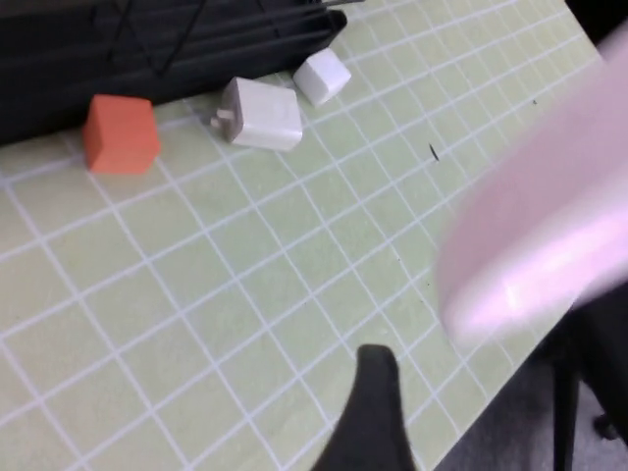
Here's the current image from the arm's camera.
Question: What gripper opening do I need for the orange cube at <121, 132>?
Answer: Probably around 4.8 cm.

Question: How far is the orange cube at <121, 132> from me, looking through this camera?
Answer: Close to 36.8 cm.

